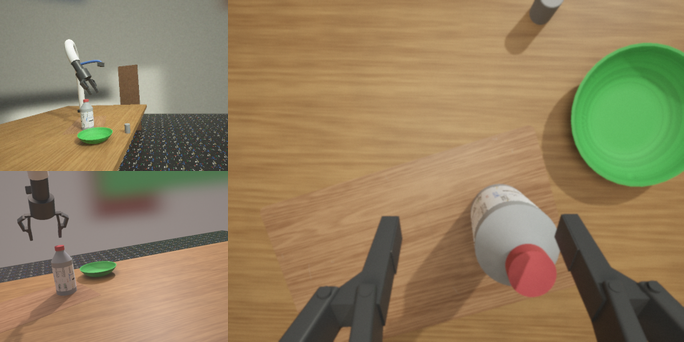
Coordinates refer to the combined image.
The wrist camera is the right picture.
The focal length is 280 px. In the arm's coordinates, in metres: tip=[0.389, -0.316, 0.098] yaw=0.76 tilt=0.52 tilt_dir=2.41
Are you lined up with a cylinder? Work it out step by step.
Cylinder: at (543, 10)
Going straight down, the gripper lands at: (469, 179)
Offset right in the picture ≈ 0.073 m
Offset up in the picture ≈ 0.172 m
Picture right, in the arm's axes = (cos(yaw), sin(yaw)) = (cos(0.76), sin(0.76)) = (0.725, 0.689)
Picture up, in the arm's axes = (-sin(yaw), cos(yaw)) = (-0.689, 0.725)
Move = offset right × picture right + offset up × picture up = 0.073 × (0.725, 0.689) + 0.172 × (-0.689, 0.725) = (-0.066, 0.175) m
New position = tip + move = (0.389, -0.316) + (-0.066, 0.175) = (0.323, -0.141) m
Distance to move = √((-0.066)² + 0.175²) = 0.187 m
Lined up (within 0.02 m)? 0.187 ≥ 0.02, so no
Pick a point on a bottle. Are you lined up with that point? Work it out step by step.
Bottle: at (514, 240)
Going straight down, the gripper lands at: (469, 179)
Offset right in the picture ≈ 0.028 m
Offset up in the picture ≈ -0.025 m
Picture right, in the arm's axes = (cos(yaw), sin(yaw)) = (cos(0.76), sin(0.76)) = (0.725, 0.689)
Picture up, in the arm's axes = (-sin(yaw), cos(yaw)) = (-0.689, 0.725)
Move = offset right × picture right + offset up × picture up = 0.028 × (0.725, 0.689) + (-0.025) × (-0.689, 0.725) = (0.038, 0.001) m
New position = tip + move = (0.389, -0.316) + (0.038, 0.001) = (0.427, -0.315) m
Distance to move = √(0.038² + 0.001²) = 0.038 m
Lined up (within 0.02 m)? 0.038 ≥ 0.02, so no
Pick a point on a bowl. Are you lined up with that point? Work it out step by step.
Bowl: at (632, 115)
Going straight down, the gripper lands at: (469, 179)
Offset right in the picture ≈ 0.182 m
Offset up in the picture ≈ 0.073 m
Picture right, in the arm's axes = (cos(yaw), sin(yaw)) = (cos(0.76), sin(0.76)) = (0.725, 0.689)
Picture up, in the arm's axes = (-sin(yaw), cos(yaw)) = (-0.689, 0.725)
Move = offset right × picture right + offset up × picture up = 0.182 × (0.725, 0.689) + 0.073 × (-0.689, 0.725) = (0.082, 0.178) m
New position = tip + move = (0.389, -0.316) + (0.082, 0.178) = (0.471, -0.138) m
Distance to move = √(0.082² + 0.178²) = 0.196 m
Lined up (within 0.02 m)? 0.196 ≥ 0.02, so no
